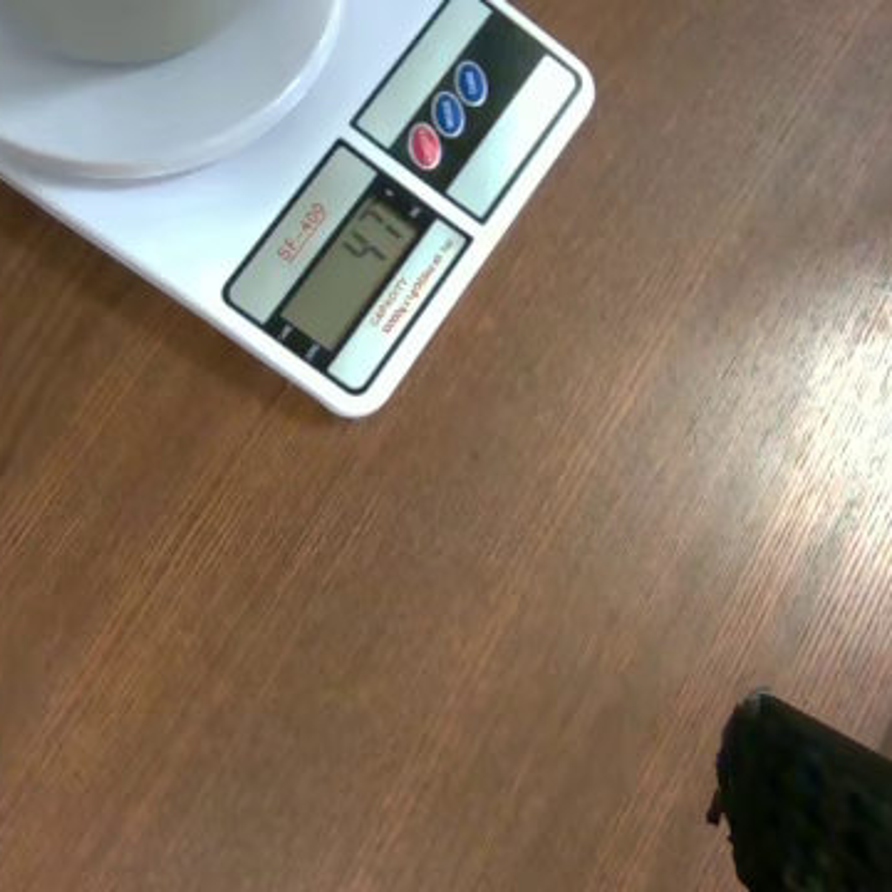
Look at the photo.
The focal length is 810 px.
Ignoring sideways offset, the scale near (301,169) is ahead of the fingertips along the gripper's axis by 20.6 cm.
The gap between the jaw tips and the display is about 19.5 cm.
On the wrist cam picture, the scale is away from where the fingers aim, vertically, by 3.8 cm up.
